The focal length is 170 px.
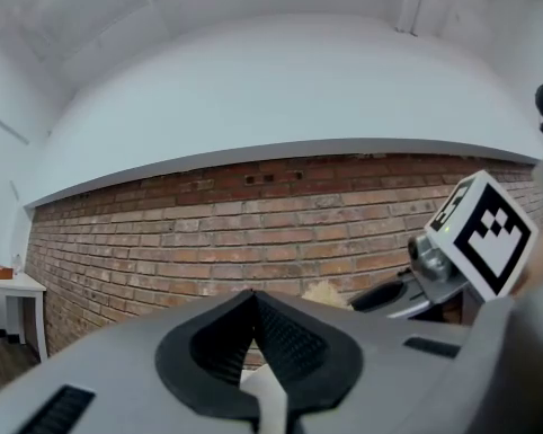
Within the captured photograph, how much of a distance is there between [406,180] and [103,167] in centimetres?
140.6

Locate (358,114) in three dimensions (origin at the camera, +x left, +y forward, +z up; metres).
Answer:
(-0.342, 0.558, 0.384)

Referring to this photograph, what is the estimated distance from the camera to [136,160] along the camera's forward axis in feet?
1.876

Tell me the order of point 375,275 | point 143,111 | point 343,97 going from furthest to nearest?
1. point 143,111
2. point 343,97
3. point 375,275

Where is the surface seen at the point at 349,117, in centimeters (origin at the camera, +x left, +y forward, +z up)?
(-29.9, 55.4, 36.2)

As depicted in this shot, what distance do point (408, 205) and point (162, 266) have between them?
1006 mm

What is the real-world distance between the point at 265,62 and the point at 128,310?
137.4 centimetres

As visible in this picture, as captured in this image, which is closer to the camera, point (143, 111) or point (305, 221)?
point (305, 221)

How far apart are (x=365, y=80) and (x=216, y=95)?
705 mm

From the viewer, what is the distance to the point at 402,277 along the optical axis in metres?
0.158

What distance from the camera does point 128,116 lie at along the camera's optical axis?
0.677 m

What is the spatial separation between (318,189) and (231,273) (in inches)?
17.30

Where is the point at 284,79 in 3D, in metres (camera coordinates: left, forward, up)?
(-0.074, 0.640, 0.621)

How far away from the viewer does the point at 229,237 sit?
1.989 ft

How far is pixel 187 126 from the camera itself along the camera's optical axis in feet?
1.953

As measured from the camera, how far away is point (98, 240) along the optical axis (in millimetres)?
637

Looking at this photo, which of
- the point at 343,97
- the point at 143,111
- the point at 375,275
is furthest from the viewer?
the point at 143,111

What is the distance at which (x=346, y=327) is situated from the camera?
2.49 inches

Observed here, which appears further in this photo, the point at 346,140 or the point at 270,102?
the point at 270,102

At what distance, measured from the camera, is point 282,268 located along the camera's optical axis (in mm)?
565

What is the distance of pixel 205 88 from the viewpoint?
0.666m

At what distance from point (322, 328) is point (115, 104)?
60.77 inches

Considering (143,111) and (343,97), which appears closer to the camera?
(343,97)
